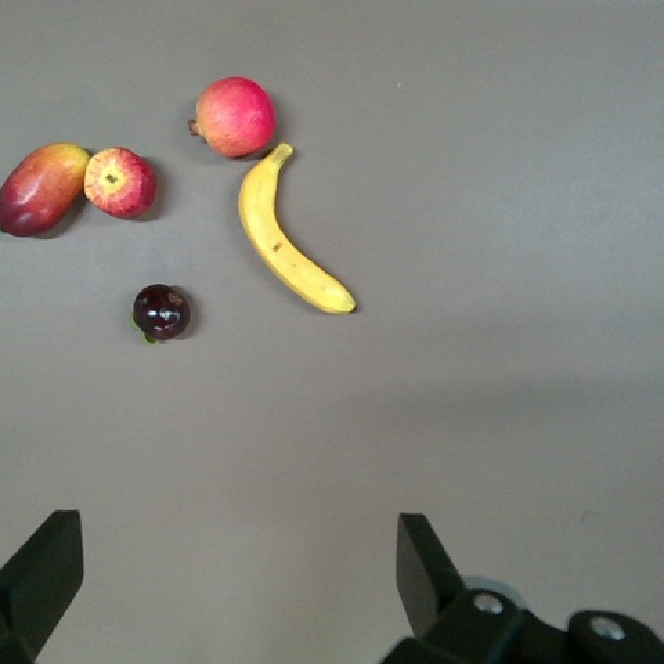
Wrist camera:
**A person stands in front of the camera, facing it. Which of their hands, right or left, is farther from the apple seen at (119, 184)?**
left

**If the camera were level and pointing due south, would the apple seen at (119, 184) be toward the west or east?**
east

